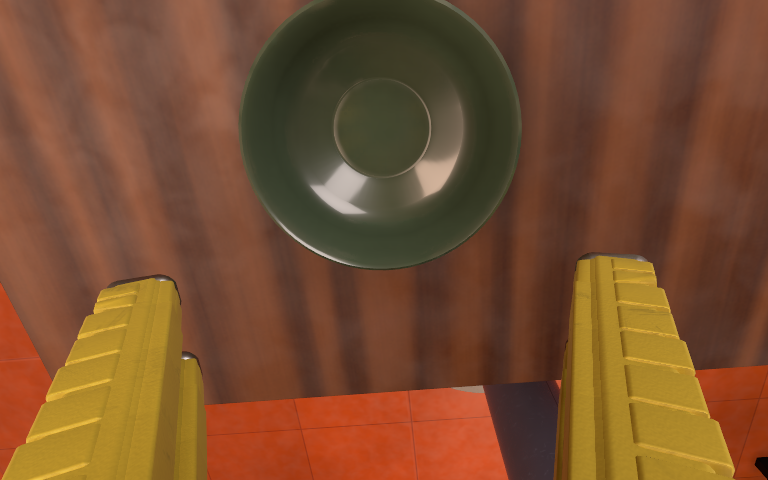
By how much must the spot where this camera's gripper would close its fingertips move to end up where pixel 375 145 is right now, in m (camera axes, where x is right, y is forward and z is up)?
(-0.003, 0.129, 0.086)

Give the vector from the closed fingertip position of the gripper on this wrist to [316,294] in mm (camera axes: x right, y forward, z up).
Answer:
(-48, 182, -14)

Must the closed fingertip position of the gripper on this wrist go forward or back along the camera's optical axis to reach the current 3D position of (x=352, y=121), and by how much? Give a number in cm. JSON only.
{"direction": "forward", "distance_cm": 12.3}

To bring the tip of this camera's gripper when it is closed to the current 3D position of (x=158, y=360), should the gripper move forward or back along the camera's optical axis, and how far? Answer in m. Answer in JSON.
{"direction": "back", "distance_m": 0.047}

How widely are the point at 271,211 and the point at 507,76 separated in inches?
5.54

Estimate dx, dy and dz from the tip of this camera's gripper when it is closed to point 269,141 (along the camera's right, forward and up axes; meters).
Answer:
(-0.062, 0.101, 0.082)

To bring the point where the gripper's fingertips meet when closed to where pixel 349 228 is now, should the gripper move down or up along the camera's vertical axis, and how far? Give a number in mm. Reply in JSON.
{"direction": "up", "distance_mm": 34}

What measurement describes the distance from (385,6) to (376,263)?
5.30 inches

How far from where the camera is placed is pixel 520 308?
0.33m

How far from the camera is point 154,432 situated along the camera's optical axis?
79 mm

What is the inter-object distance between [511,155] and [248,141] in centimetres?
13.8

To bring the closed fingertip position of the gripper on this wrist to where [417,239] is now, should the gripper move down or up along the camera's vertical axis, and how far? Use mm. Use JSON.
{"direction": "up", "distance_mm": 27}

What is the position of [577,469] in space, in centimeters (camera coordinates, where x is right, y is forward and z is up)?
(3.0, 6.7, -3.5)

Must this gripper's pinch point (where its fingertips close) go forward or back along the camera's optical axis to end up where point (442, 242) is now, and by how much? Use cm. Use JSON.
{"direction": "forward", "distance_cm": 10.8}

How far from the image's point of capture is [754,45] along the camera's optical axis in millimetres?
254

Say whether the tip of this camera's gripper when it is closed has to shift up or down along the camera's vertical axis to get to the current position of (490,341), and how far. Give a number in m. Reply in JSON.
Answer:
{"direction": "down", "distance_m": 0.053}

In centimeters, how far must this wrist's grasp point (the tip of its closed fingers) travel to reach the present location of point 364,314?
19.1

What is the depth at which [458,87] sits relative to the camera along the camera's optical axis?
24.9 centimetres

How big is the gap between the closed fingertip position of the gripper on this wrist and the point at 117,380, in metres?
0.08

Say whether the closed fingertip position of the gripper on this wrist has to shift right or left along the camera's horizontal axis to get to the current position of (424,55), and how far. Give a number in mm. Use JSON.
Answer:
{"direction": "right", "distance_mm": 25}
